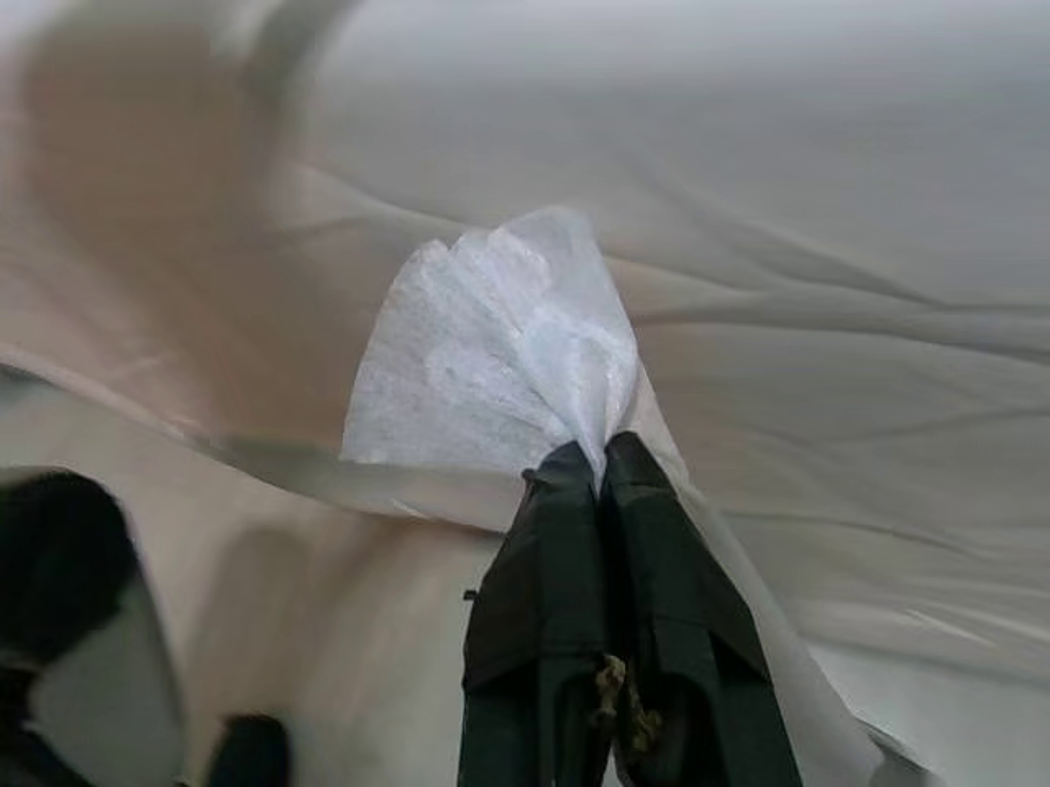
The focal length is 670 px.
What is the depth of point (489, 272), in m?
0.12
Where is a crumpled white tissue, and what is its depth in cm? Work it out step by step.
Location: (491, 359)
Edge pixels: (450, 246), (516, 476)
Size in pixels = sqrt((516 - 450)^2 + (476 - 246)^2) = 239 px
Physical size ≈ 4.4 cm
Distance from the camera = focal length * physical size / size in pixels = 670 * 4.4 / 239 = 12.3 cm
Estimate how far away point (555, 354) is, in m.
0.11
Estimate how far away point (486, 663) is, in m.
0.07
